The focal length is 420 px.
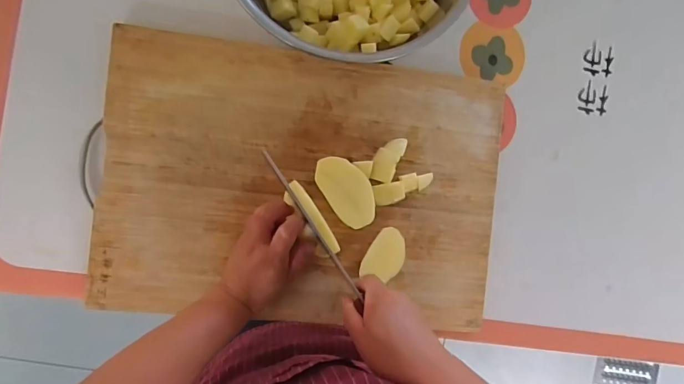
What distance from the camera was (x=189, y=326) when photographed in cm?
40.8

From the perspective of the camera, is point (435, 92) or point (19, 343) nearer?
point (435, 92)

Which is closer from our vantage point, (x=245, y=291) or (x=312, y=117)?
(x=245, y=291)

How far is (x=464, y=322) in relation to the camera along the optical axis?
57.5 centimetres

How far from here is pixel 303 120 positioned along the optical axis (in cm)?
53.3

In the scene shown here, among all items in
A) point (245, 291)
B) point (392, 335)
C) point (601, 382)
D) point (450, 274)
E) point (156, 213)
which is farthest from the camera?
point (601, 382)

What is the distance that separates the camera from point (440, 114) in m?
0.561

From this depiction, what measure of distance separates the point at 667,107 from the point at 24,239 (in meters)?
0.963

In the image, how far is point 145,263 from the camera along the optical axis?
50.7 centimetres

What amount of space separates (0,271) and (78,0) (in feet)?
1.137

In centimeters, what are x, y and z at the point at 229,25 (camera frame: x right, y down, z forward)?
(-16.4, -24.3, 61.2)

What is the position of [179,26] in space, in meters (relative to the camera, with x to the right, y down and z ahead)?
(-0.224, -0.228, 0.580)

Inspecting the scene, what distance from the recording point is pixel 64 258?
53.5 centimetres

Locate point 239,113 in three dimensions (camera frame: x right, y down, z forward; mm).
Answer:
(-127, -98, 522)

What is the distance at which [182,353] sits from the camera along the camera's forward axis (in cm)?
39.4

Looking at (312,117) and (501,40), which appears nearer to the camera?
(312,117)

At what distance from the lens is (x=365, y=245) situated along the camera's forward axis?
54.9 cm

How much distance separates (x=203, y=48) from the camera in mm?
513

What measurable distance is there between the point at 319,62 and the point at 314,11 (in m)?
0.062

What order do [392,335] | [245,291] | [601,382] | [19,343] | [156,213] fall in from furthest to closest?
[601,382]
[19,343]
[156,213]
[245,291]
[392,335]

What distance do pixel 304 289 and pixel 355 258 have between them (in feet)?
0.250

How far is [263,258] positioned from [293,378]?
0.127 m

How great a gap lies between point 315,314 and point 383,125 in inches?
10.24
